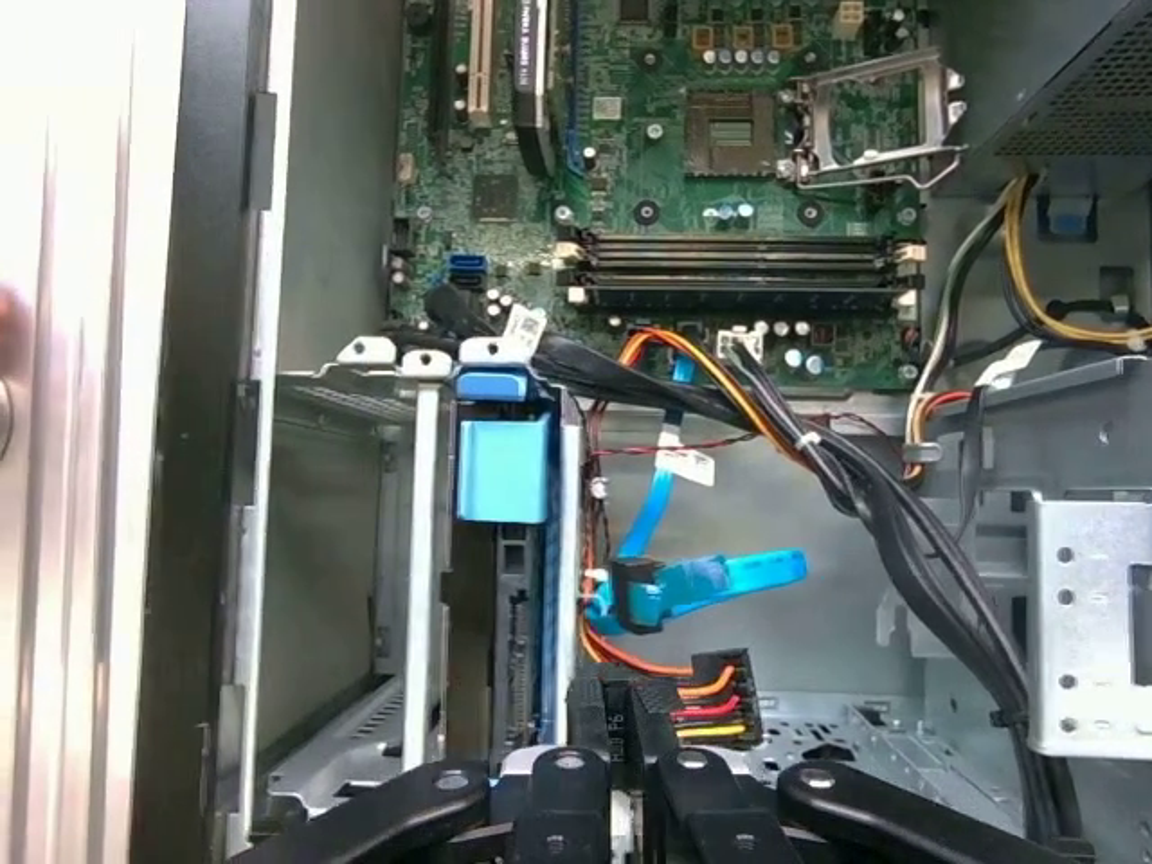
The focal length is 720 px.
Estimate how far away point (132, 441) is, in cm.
36.4
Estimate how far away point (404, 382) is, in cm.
20.1
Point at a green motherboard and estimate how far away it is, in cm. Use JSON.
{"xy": [674, 130], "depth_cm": 33.3}
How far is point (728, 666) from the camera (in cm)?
18.6
